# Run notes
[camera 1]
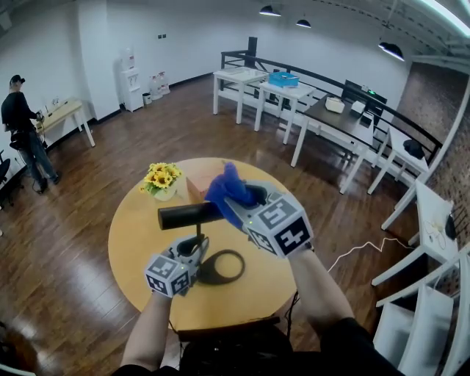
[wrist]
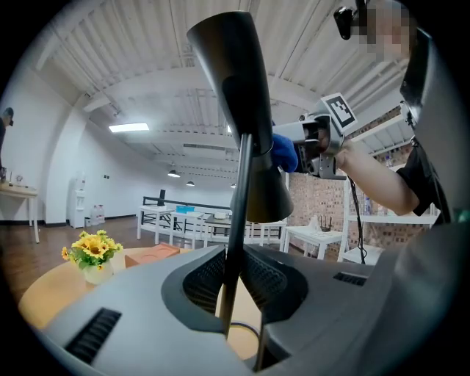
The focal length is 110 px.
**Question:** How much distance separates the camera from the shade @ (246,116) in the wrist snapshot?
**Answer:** 8 cm

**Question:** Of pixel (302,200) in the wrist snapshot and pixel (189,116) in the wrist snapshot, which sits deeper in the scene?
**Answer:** pixel (302,200) in the wrist snapshot

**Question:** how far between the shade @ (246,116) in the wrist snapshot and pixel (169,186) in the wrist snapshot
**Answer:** 528 cm

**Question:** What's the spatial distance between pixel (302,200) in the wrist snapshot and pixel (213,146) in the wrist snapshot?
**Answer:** 304 cm

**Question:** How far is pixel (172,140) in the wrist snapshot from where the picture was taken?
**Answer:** 286 cm

